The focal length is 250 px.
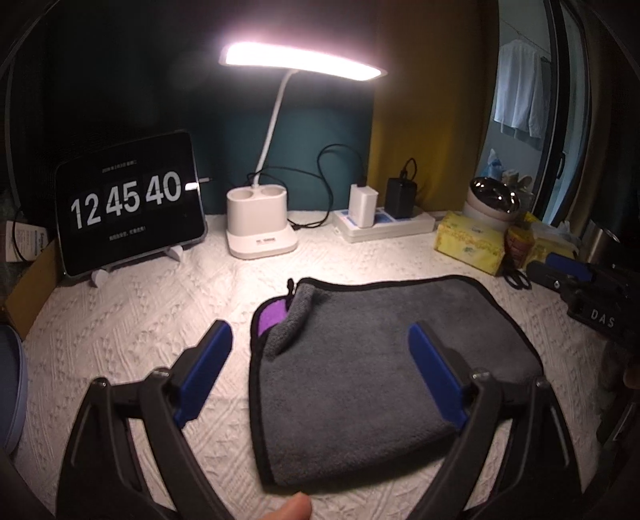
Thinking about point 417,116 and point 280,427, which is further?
point 417,116

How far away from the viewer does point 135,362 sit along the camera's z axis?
6.75 inches

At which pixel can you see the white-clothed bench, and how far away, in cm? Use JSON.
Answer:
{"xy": [140, 320], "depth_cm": 21.3}

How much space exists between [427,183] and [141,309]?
521 millimetres

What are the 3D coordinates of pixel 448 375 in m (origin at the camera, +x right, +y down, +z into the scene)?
(0.046, 0.041, 0.071)

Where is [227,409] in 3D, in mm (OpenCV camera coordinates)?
(-72, 119, 159)

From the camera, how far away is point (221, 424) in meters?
0.147

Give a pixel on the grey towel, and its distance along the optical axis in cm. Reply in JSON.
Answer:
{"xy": [360, 372], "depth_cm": 19.0}

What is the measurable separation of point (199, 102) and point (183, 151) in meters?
0.082

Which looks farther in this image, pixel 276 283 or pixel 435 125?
pixel 435 125

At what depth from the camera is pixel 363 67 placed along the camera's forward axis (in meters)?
0.185

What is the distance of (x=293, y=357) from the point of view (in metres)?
0.198

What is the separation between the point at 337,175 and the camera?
404 mm

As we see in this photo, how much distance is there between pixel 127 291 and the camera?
24.4 cm

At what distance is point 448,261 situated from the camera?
0.355 metres

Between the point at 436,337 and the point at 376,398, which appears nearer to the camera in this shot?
the point at 436,337

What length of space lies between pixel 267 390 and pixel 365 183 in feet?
1.041

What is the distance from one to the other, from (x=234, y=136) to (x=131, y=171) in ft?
0.562

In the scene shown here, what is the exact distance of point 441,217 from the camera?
47.0cm
